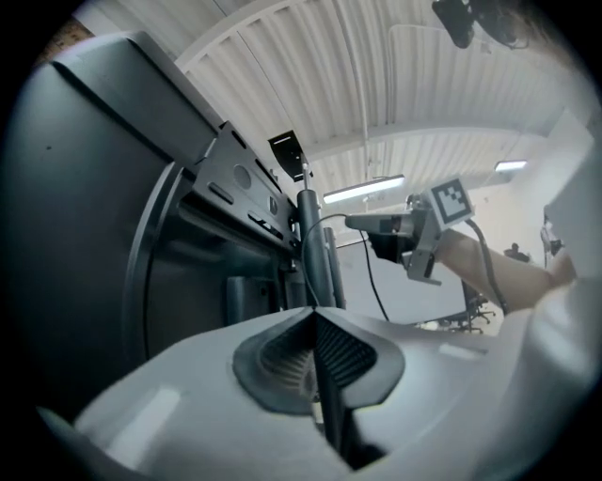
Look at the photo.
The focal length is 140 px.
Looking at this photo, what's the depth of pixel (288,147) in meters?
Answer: 0.492 metres
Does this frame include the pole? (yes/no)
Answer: yes
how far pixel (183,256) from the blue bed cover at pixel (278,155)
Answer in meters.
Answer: I can't find the blue bed cover in this picture.
